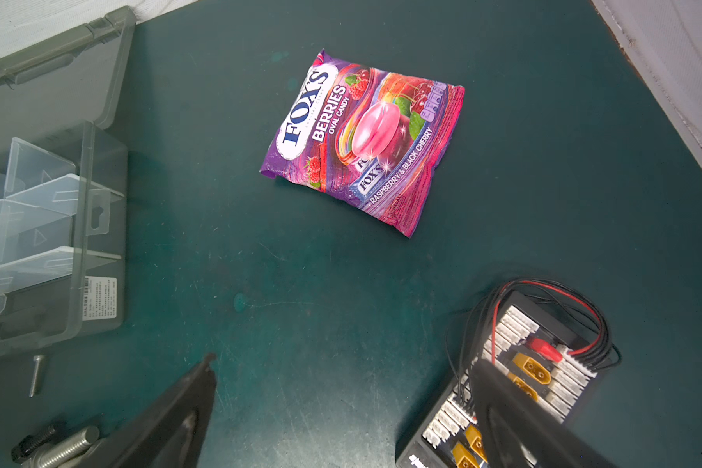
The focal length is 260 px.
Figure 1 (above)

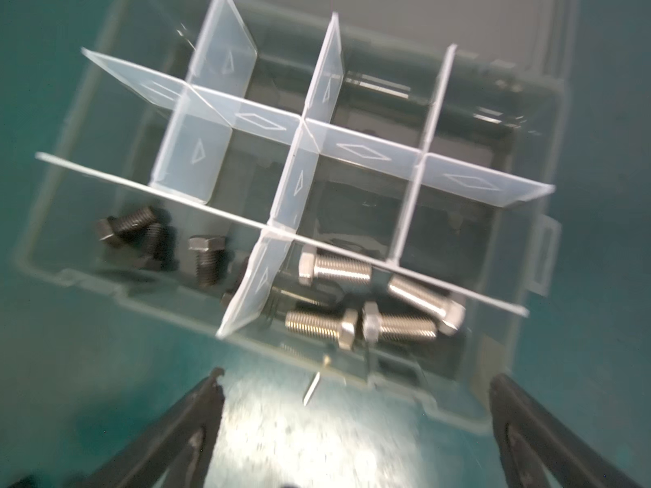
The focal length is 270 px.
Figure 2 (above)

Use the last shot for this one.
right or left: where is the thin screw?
right
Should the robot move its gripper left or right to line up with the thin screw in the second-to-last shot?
left
